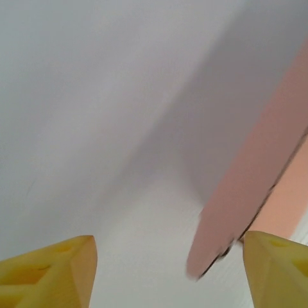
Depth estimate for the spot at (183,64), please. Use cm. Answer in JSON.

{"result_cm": 26.3}

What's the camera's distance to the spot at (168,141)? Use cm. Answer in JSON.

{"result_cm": 25.4}

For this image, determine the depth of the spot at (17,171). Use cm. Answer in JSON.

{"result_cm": 27.5}

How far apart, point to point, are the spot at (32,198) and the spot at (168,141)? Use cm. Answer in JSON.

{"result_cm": 15.6}

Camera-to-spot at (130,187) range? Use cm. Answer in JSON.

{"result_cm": 25.3}

